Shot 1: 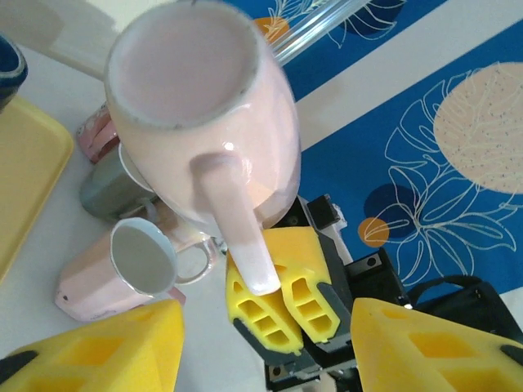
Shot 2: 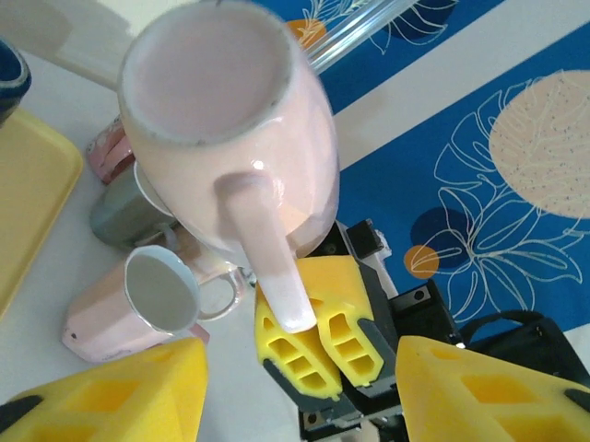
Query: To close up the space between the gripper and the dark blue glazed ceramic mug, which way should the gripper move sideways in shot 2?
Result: Left.
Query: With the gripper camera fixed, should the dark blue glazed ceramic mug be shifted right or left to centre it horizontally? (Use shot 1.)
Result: Right.
